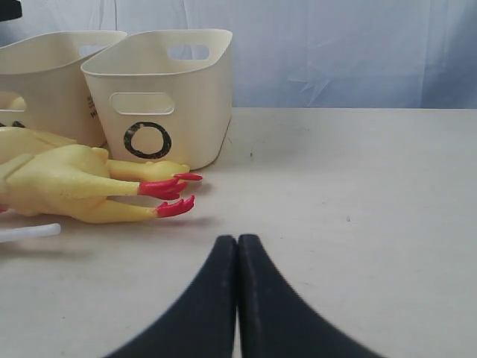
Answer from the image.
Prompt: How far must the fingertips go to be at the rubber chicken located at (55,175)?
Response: 0.324 metres

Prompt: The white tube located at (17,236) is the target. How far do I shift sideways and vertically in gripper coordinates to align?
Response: 0.225 metres to the left, 0.135 metres down

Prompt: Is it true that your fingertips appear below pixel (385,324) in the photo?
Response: no

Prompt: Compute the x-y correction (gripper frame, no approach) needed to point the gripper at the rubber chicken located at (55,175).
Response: 0.184 metres to the left, 0.074 metres down

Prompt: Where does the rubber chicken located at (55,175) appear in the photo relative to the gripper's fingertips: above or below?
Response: above

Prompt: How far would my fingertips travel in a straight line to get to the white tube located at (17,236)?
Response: 0.353 metres

